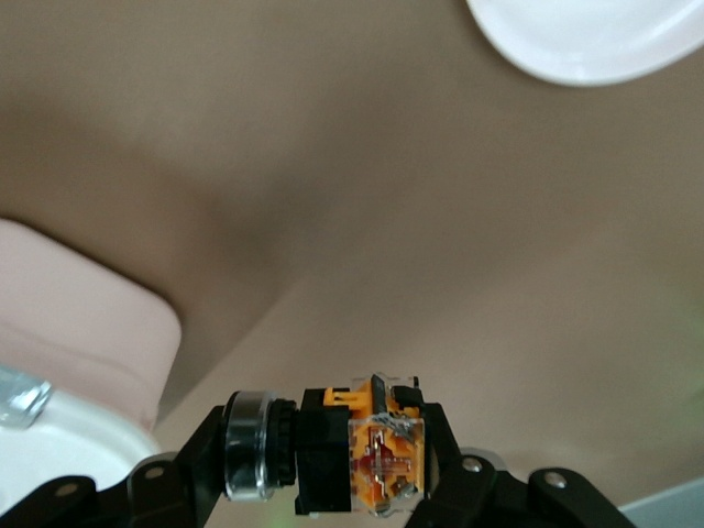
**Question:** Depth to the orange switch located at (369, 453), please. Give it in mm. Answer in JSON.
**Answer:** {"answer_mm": 131}

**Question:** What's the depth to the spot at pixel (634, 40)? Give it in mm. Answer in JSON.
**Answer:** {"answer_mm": 255}

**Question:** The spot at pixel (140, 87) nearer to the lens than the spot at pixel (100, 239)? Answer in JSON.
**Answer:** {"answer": true}

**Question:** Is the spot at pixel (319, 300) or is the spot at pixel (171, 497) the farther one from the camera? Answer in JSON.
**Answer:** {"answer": "spot at pixel (319, 300)"}

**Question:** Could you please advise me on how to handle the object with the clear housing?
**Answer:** Please grip it gently by its sides, so that the clear housing doesn't crack.

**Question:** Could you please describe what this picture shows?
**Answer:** A black gripper holds a small orange and black component with a clear housing above a beige surface, with parts of white, rounded dishes and a pale pink object at the edges of the view.

